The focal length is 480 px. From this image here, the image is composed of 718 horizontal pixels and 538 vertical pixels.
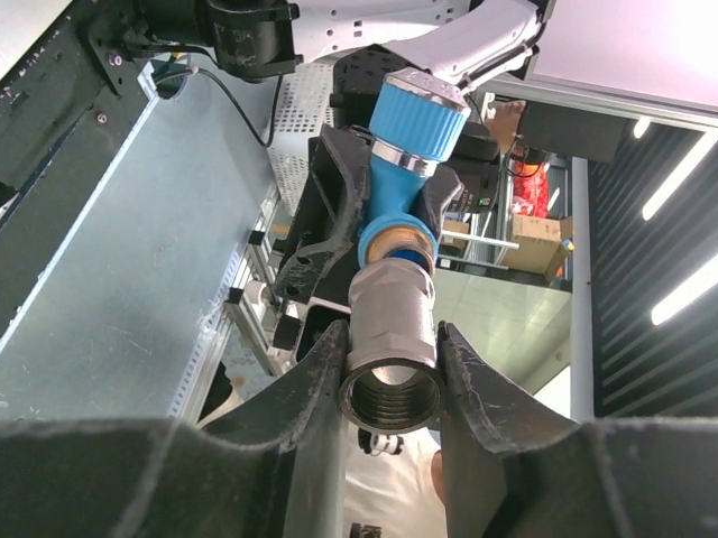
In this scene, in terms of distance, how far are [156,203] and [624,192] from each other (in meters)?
4.55

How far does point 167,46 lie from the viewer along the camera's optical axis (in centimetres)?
50.8

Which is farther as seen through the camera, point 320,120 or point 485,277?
point 485,277

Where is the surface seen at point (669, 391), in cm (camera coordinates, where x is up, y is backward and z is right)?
(-80.3, -296.2, 202.9)

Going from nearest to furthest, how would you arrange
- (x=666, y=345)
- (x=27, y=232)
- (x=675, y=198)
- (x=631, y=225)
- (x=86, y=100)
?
(x=27, y=232), (x=86, y=100), (x=666, y=345), (x=675, y=198), (x=631, y=225)

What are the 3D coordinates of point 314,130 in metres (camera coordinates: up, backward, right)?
(0.238, -0.836, -0.073)

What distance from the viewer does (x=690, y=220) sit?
3115 mm

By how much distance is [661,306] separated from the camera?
124.96 inches

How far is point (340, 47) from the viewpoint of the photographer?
47.9 cm

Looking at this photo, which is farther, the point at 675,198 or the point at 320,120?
the point at 675,198

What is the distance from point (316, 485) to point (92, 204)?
48.1cm

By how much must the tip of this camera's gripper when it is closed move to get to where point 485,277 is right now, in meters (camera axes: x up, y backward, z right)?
(-0.060, -4.265, 1.173)

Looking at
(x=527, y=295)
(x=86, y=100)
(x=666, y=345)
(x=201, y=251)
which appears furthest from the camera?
(x=527, y=295)

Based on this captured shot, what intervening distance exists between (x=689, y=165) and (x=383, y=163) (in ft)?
12.67

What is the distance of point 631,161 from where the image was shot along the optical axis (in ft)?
13.63

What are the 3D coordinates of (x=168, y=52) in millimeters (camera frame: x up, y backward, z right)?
(223, -511, -194)

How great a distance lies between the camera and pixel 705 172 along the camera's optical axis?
120.07 inches

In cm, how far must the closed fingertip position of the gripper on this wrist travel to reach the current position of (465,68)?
33.7

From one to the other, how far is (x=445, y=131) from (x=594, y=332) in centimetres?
456.2

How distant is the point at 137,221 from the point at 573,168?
4.91 meters

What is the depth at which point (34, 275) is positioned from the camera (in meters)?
0.42

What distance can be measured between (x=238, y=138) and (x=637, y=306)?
370.2 cm

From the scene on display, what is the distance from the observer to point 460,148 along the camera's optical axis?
33.0 cm

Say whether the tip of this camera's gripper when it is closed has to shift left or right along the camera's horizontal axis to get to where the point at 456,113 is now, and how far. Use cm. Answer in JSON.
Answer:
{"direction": "right", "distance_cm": 2.8}

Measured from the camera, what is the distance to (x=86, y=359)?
0.51 m

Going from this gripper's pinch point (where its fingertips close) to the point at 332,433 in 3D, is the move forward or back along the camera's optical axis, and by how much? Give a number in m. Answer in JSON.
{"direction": "back", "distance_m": 0.059}

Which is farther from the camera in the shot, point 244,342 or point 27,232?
point 244,342
